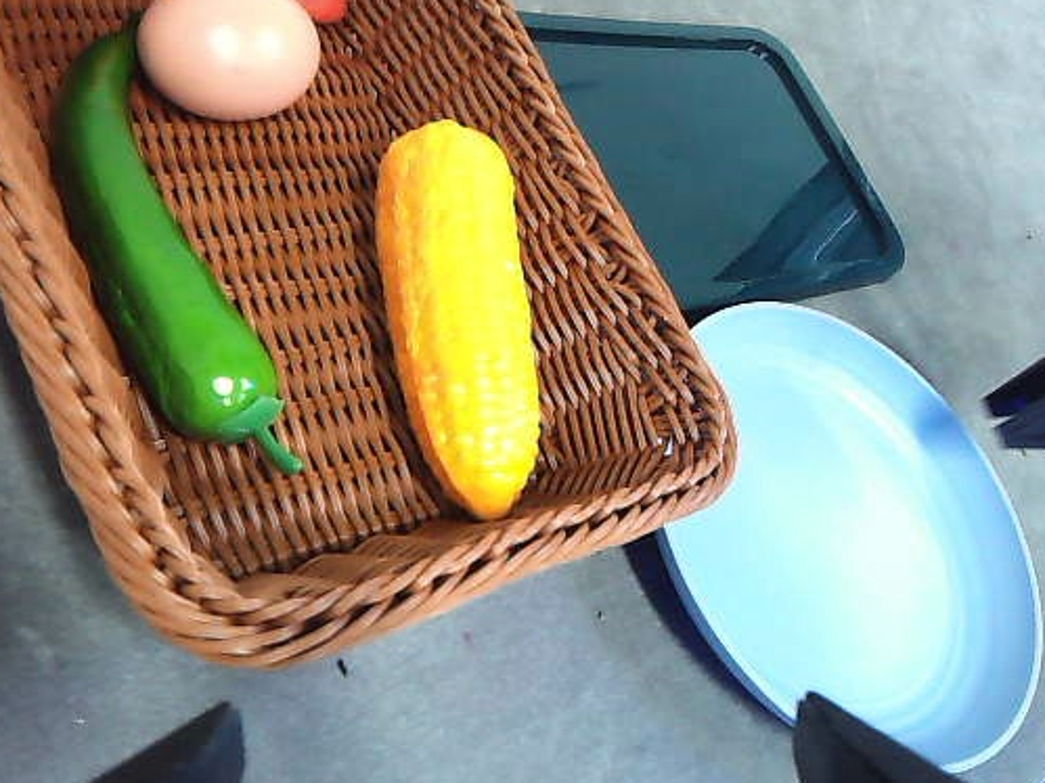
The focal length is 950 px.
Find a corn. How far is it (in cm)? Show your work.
Pixel: (459, 306)
Opposite edges: (387, 330), (531, 312)
Size in pixels = √((531 − 387)² + (330 − 312)²) = 145 px
Real size ≈ 4.6 cm
Distance from the camera = focal length × real size ÷ size in pixels = 950 × 4.6 ÷ 145 = 30.1 cm
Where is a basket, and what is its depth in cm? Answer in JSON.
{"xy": [91, 392], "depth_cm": 21.6}
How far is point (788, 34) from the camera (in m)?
0.581
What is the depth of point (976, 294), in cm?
55.4
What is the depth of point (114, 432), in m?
0.212
